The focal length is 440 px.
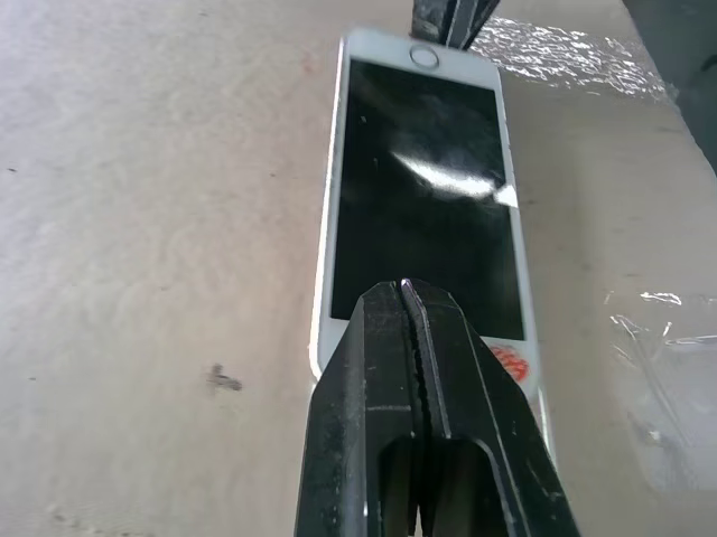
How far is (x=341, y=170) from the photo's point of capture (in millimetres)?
125

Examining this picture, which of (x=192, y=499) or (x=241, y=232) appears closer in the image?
(x=192, y=499)

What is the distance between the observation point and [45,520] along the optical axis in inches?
3.41

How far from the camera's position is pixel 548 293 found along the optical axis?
0.130 meters

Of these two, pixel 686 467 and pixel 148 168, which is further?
pixel 148 168

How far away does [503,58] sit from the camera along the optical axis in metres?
0.184

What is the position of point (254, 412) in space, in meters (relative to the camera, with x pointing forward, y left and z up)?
(0.102, 0.024, -0.033)

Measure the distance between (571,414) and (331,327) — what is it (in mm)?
65

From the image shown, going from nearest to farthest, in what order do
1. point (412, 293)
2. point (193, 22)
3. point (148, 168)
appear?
point (412, 293) → point (148, 168) → point (193, 22)

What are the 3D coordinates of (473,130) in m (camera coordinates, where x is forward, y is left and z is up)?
(0.141, -0.037, 0.044)

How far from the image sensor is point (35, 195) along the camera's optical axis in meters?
0.121

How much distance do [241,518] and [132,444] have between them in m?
0.029

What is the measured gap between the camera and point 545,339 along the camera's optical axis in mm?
122

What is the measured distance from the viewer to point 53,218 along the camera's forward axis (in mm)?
118

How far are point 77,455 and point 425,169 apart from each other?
111mm

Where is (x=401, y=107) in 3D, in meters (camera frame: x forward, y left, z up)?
(0.136, -0.014, 0.050)

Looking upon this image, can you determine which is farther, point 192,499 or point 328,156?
point 328,156

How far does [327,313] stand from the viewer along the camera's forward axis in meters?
0.108

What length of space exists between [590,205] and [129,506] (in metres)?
0.157

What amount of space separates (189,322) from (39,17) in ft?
0.428

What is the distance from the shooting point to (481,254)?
0.396 ft

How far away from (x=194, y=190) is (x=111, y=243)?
0.088 ft

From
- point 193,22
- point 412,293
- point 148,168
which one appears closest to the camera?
point 412,293
